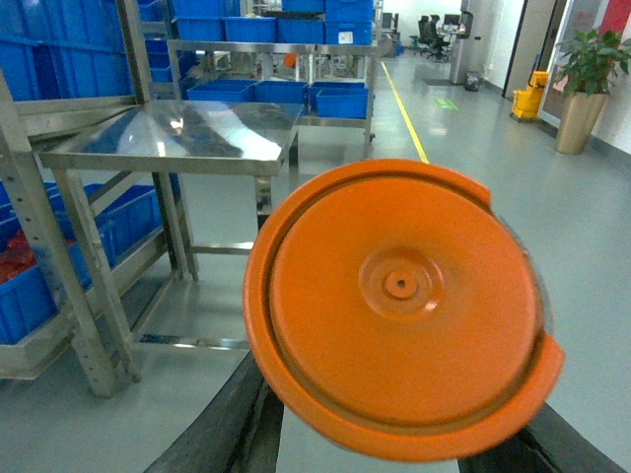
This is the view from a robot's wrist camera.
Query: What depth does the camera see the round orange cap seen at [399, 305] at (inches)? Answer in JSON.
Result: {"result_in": 2.6}
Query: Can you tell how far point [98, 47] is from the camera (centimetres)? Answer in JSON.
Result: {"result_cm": 119.8}
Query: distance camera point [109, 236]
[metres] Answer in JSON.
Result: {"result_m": 1.306}
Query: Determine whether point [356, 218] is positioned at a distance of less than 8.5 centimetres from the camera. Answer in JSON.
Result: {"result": true}
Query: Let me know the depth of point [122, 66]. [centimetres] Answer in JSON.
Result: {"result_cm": 133.3}
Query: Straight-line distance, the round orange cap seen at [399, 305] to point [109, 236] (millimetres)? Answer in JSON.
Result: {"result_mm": 1432}
